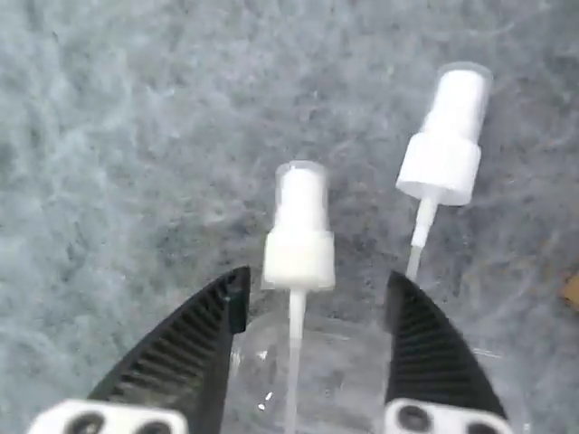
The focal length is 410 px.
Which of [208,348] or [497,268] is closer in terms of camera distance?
[208,348]

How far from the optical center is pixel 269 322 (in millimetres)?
188

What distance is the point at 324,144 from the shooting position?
18.7cm

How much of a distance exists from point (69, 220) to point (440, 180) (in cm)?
16.5

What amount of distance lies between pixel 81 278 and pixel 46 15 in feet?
0.40

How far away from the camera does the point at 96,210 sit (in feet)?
0.62

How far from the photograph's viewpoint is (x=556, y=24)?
185mm

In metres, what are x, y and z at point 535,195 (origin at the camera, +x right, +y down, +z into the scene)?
(0.109, -0.010, 0.187)

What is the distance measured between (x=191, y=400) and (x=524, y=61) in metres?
0.20

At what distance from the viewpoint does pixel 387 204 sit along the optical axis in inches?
7.46

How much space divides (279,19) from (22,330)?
7.49 inches

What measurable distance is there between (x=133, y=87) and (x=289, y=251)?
0.12 m

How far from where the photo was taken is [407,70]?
0.19m

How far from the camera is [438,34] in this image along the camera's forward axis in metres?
0.19

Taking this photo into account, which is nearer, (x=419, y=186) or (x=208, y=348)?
(x=208, y=348)

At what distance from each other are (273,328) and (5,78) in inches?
6.57

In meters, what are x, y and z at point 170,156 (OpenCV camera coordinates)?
(-0.058, -0.028, 0.187)

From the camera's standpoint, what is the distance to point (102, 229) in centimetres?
19.1

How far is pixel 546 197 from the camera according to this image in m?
0.19

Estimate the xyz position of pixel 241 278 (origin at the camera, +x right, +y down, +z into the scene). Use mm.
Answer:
(-17, 18, 121)

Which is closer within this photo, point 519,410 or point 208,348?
point 208,348
